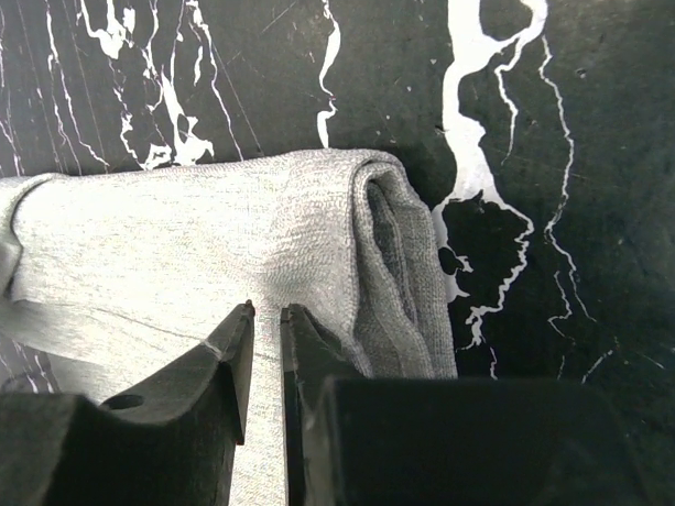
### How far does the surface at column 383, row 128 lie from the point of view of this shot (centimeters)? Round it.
The camera is 12 cm from the surface at column 383, row 128.

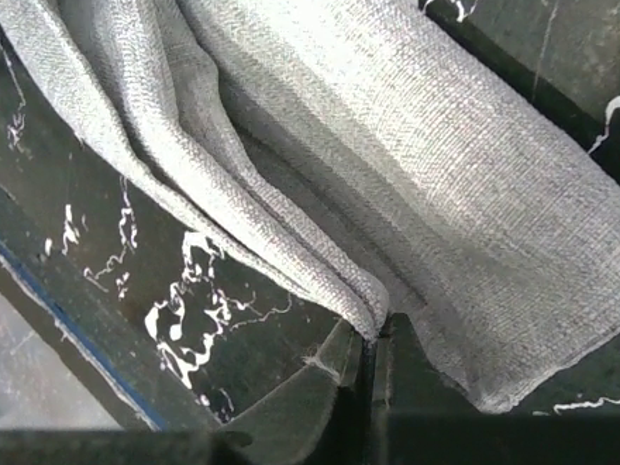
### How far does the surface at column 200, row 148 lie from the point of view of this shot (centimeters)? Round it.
The camera is 16 cm from the surface at column 200, row 148.

